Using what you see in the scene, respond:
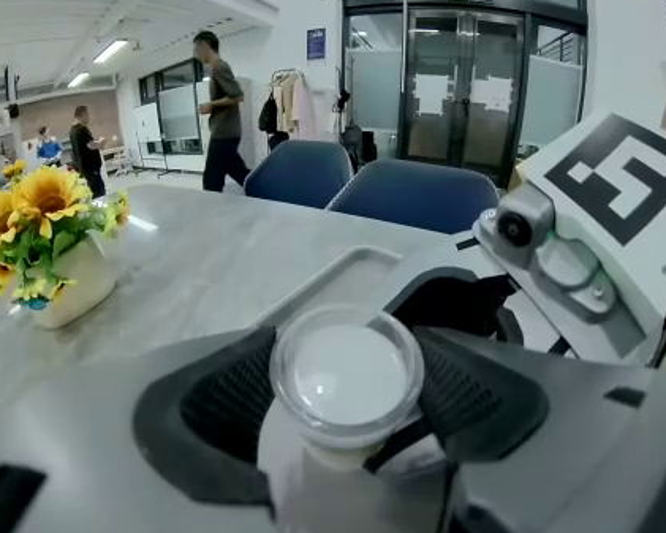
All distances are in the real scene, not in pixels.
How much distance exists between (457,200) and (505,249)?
38.2 centimetres

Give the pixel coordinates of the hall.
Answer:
(220, 108)

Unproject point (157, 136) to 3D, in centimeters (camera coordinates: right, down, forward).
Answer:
(-394.1, -265.0, 408.2)

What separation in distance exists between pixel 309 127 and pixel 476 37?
2685 mm

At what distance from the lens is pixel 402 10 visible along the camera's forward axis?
197.7 cm

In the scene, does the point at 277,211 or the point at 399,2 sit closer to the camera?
the point at 277,211

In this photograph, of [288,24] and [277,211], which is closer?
[277,211]

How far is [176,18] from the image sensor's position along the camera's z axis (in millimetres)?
1874

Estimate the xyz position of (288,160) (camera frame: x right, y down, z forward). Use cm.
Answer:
(-16.0, -36.8, 77.5)

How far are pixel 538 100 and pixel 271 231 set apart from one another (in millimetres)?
3918

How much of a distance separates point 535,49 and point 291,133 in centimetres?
363.3

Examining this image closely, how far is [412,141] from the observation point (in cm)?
304.4

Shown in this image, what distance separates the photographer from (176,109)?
3.69 metres

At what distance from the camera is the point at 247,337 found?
8.4 centimetres

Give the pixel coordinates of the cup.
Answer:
(342, 374)

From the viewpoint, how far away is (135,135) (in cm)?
425.5

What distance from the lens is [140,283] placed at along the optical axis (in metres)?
0.28

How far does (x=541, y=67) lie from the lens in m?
1.78

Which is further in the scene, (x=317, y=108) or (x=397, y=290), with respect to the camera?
(x=317, y=108)
